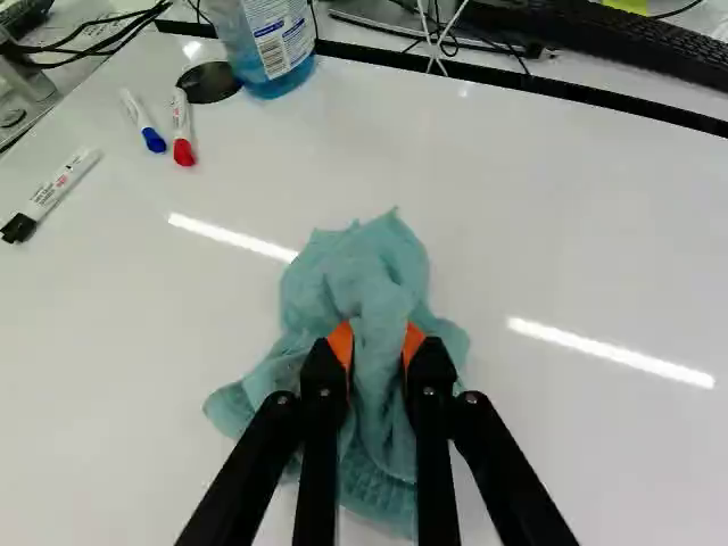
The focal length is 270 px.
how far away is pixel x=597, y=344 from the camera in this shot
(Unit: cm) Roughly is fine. Around 21 centimetres
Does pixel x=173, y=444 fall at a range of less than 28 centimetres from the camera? Yes
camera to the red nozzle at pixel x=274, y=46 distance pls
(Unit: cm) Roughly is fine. Around 29 centimetres
